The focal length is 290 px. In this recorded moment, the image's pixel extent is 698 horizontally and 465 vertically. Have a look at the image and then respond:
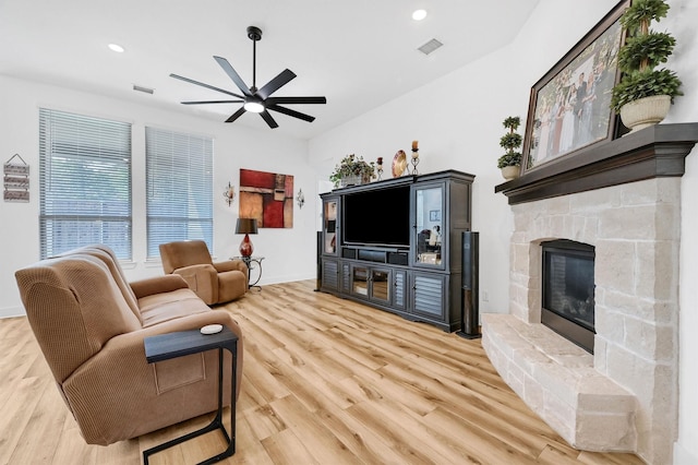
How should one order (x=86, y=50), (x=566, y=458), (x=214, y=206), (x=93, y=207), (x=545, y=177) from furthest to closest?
(x=214, y=206), (x=93, y=207), (x=86, y=50), (x=545, y=177), (x=566, y=458)

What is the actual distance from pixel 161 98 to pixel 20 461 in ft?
14.5

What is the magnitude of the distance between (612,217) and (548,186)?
0.56 meters

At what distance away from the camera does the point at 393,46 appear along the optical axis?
10.1 ft

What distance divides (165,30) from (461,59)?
311 centimetres

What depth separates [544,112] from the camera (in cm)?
238

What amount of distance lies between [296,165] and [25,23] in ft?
13.1

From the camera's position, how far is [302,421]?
1663 mm

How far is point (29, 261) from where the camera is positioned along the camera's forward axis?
3.85 m

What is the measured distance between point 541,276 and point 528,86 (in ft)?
5.91

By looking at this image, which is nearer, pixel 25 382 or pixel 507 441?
pixel 507 441

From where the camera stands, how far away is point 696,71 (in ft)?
4.18

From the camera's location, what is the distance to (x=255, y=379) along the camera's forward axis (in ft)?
7.02

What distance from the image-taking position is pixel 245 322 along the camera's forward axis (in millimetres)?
3430

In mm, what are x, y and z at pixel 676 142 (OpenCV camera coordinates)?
(1388, -381, 1229)

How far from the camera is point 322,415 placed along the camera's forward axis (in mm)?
1721

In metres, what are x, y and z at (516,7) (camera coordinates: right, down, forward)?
(1.46, -1.97, 2.53)

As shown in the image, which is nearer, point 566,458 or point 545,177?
point 566,458

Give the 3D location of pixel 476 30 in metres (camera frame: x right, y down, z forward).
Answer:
(1.23, -1.97, 2.82)

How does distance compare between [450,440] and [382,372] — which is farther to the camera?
[382,372]

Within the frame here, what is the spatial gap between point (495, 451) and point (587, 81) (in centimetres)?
230

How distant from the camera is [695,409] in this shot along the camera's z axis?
4.00ft

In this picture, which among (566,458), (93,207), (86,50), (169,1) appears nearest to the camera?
(566,458)
